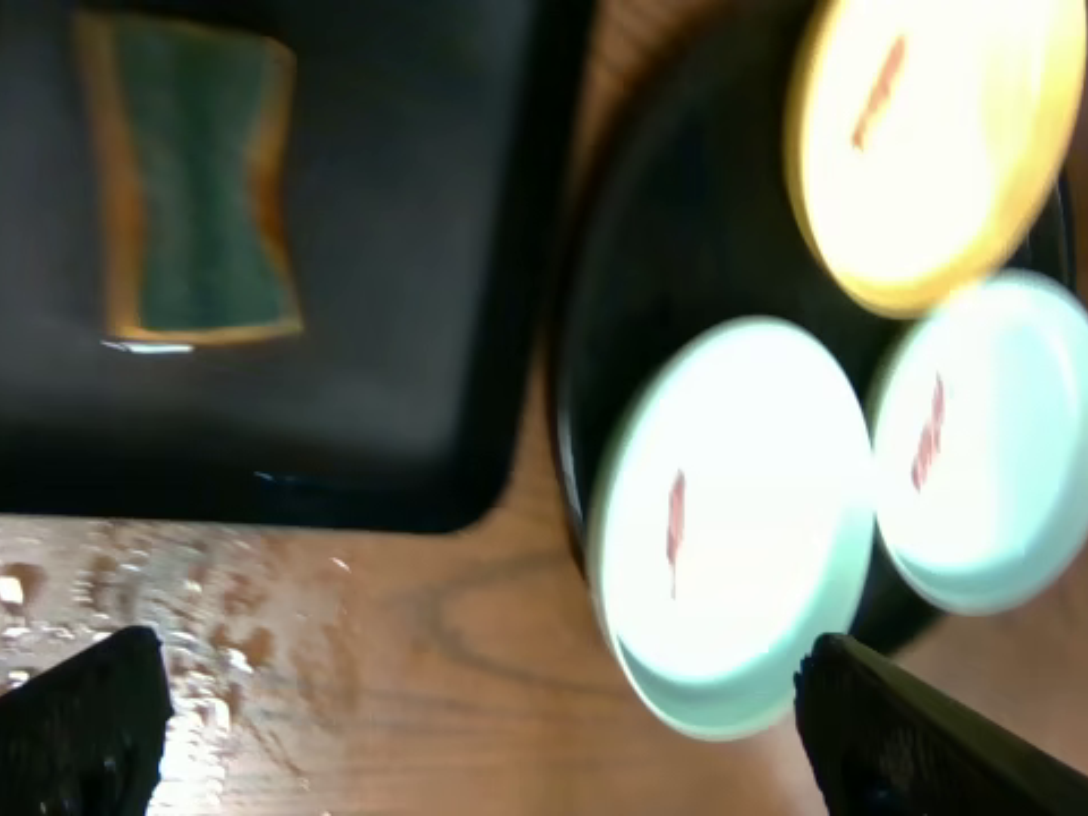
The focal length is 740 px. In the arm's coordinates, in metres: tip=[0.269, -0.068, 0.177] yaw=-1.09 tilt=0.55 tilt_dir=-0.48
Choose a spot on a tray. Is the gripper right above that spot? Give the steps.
Tray: at (329, 429)
Spot straight below the gripper: (242, 432)
Offset right in the image ≈ 0.031 m
Offset up in the image ≈ -0.001 m
Image right, in the arm's axes = (cos(yaw), sin(yaw)) = (cos(-1.09), sin(-1.09)) = (0.462, -0.887)
Image up, in the arm's axes = (-sin(yaw), cos(yaw)) = (0.887, 0.462)
Move = offset right * image right + offset up * image up = 0.031 * (0.462, -0.887) + (-0.001) * (0.887, 0.462) = (0.013, -0.028) m
Goal = tip + move = (0.269, -0.068) + (0.013, -0.028) = (0.282, -0.096) m
Distance to move = sqrt(0.013^2 + (-0.028)^2) = 0.031 m
Lined up (within 0.02 m)? 0.031 >= 0.02, so no
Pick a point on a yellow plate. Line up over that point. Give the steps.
Yellow plate: at (939, 80)
Spot straight below the gripper: (242, 432)
Offset right in the image ≈ 0.327 m
Offset up in the image ≈ 0.155 m
Image right, in the arm's axes = (cos(yaw), sin(yaw)) = (cos(-1.09), sin(-1.09)) = (0.462, -0.887)
Image up, in the arm's axes = (-sin(yaw), cos(yaw)) = (0.887, 0.462)
Move = offset right * image right + offset up * image up = 0.327 * (0.462, -0.887) + 0.155 * (0.887, 0.462) = (0.289, -0.218) m
Goal = tip + move = (0.269, -0.068) + (0.289, -0.218) = (0.558, -0.286) m
Distance to move = sqrt(0.289^2 + (-0.218)^2) = 0.362 m
Lined up before the move (within 0.02 m)? 0.362 >= 0.02, so no
